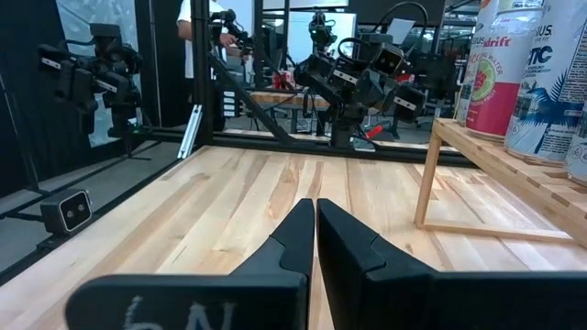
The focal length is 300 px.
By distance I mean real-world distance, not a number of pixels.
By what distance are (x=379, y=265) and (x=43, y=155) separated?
2707 millimetres

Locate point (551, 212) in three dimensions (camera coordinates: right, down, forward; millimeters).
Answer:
(175, 33, 199)

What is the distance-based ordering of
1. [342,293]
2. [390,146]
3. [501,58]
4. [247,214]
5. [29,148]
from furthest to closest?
[29,148] → [390,146] → [247,214] → [501,58] → [342,293]

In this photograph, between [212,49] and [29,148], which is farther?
[29,148]

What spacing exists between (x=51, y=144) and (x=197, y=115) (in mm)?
2080

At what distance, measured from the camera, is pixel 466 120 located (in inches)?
13.88

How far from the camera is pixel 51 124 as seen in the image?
2.146m

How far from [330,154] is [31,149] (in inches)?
90.12

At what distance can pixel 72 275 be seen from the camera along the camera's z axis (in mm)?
305

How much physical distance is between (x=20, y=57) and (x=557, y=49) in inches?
103.88

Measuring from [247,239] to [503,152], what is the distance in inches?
11.53

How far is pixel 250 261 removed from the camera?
0.062 meters

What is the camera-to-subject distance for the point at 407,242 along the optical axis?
0.381m

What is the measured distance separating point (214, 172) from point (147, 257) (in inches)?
9.63

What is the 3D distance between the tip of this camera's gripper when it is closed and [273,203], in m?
0.356

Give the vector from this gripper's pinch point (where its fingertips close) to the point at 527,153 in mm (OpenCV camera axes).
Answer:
(197, -26, 151)

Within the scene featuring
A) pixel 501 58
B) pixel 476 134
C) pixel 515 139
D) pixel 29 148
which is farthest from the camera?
pixel 29 148

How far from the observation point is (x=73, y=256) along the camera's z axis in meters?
0.331

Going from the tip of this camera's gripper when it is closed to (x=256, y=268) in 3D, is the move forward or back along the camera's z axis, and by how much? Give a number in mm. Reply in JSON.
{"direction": "back", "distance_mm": 49}

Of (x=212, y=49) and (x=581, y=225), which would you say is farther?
(x=212, y=49)

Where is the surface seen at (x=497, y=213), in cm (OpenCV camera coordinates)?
(33.2, 8.1, 47.7)

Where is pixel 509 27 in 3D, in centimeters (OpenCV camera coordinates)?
(21.9, -13.6, 29.8)

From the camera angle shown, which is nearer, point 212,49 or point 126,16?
point 212,49

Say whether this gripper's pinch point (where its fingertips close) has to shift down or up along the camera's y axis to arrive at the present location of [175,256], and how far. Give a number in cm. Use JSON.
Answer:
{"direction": "down", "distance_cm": 8.8}

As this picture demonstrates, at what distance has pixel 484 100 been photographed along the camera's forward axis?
0.325m

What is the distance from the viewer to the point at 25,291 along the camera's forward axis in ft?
0.935

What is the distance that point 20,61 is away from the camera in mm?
1910
